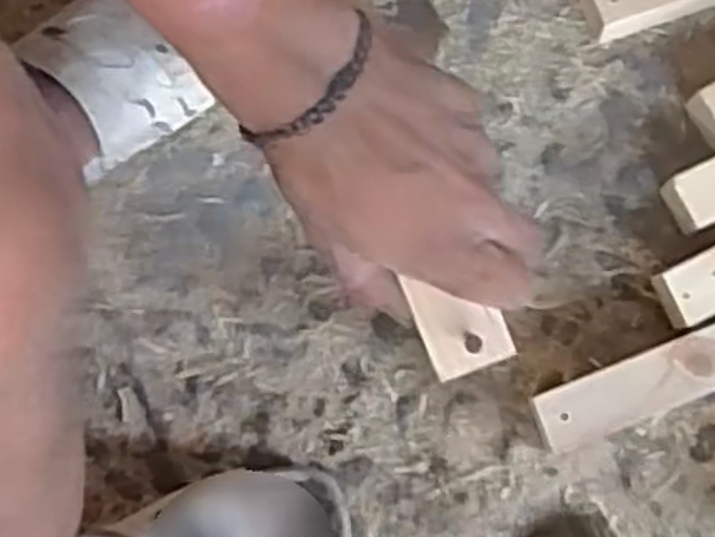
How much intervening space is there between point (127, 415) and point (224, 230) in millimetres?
126

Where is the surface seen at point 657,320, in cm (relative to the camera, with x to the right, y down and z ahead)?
(18.9, 3.3, 62.0)

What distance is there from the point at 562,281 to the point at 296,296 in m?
0.169

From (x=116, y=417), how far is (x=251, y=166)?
0.572 feet

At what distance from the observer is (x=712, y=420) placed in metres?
0.612

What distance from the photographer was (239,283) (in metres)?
0.647

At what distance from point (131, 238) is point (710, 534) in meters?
0.402

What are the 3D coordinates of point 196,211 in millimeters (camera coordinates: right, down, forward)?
(-103, -38, 655)

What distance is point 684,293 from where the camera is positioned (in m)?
0.591

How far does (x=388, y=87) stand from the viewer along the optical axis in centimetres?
36.7

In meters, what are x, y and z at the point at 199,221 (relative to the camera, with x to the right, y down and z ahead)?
(-0.101, -0.031, 0.654)

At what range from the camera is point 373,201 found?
0.373 meters

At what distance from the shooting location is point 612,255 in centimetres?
63.2

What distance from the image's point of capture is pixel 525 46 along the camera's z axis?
0.654 metres

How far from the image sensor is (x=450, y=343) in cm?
41.0

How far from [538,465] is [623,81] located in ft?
0.832

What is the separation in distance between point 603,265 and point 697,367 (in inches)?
3.51

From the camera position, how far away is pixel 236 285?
647 millimetres
